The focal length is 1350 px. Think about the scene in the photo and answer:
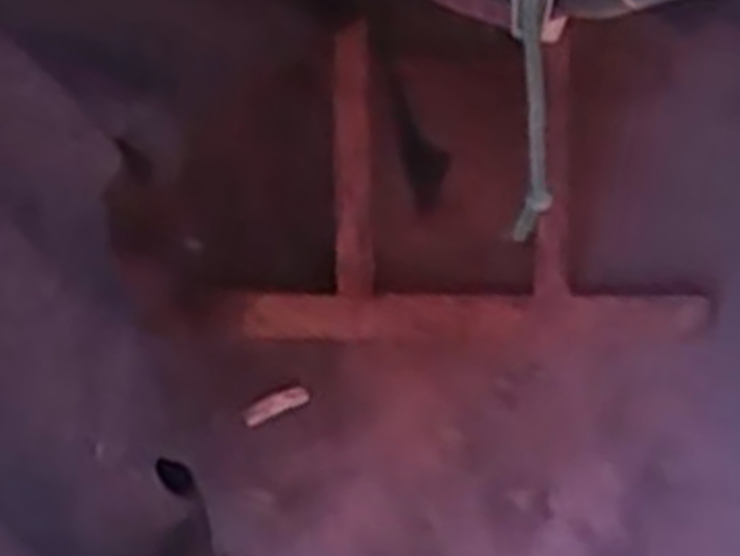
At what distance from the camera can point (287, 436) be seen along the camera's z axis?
765mm

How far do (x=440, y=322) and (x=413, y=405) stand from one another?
5.3 cm

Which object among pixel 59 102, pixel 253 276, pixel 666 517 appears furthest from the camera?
pixel 253 276

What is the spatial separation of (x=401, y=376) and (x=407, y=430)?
0.04m

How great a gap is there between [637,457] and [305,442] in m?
0.18

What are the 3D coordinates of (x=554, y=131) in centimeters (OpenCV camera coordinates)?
(10.6, -8.4, 76.6)

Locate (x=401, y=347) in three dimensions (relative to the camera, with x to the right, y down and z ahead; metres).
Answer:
(0.019, 0.041, 0.791)

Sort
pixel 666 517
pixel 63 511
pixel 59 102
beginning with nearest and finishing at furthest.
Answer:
pixel 59 102 → pixel 63 511 → pixel 666 517

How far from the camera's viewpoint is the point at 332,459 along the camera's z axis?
29.64 inches

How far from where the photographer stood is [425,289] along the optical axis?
0.82m

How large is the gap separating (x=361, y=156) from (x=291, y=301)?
0.10m

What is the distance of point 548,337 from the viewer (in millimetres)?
775

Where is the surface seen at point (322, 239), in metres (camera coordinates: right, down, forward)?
(-0.031, -0.025, 0.893)

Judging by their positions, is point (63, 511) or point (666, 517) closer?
point (63, 511)

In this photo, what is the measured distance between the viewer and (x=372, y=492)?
73.6cm

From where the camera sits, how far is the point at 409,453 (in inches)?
29.67

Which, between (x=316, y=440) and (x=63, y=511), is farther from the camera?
(x=316, y=440)

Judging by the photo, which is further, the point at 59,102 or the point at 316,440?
the point at 316,440

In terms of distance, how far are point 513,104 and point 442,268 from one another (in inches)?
4.73

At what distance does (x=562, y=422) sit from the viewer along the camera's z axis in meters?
0.76

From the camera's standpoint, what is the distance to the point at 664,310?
0.78m

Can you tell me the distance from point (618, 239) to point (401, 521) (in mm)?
220

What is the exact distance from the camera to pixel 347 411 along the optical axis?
771mm
